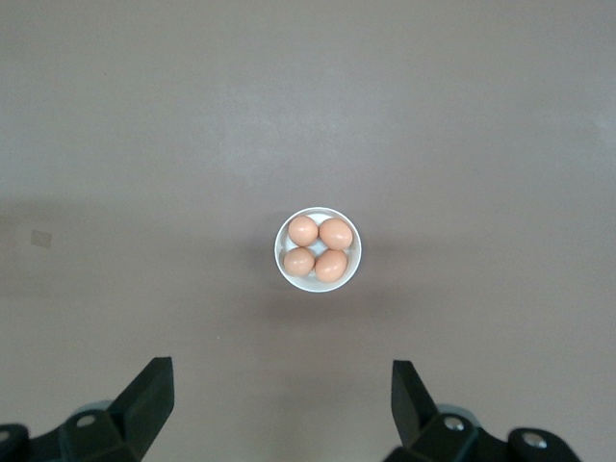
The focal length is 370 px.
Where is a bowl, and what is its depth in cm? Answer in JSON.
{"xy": [306, 283], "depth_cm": 52.7}
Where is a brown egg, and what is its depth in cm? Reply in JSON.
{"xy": [330, 267], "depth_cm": 51.5}
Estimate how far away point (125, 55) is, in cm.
52.1
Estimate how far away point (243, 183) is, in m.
0.549
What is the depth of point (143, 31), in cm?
51.8
